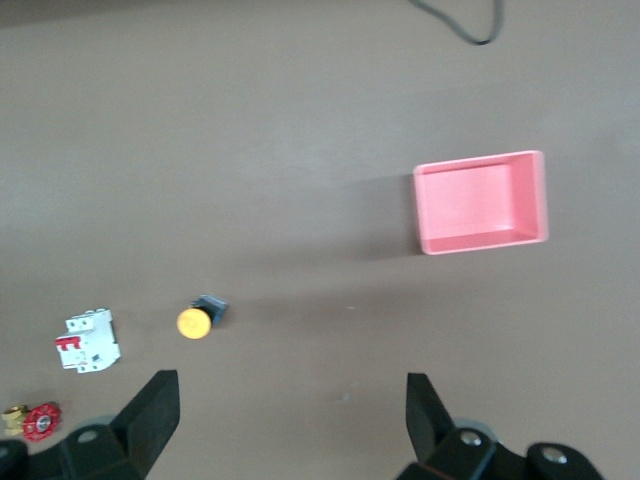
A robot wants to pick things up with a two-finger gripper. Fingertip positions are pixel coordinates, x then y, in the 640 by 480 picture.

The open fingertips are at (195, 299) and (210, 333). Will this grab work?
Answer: Yes

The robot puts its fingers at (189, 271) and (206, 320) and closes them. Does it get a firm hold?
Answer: No

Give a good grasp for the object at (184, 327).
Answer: [[186, 299], [217, 333]]

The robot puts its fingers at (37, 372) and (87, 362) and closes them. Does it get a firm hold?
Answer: No

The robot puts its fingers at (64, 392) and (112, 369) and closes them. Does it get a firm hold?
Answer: No

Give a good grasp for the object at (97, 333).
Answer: [[76, 312], [86, 374]]

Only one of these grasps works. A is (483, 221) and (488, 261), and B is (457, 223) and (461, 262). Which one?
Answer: A

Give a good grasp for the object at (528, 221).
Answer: [[476, 232], [478, 253]]

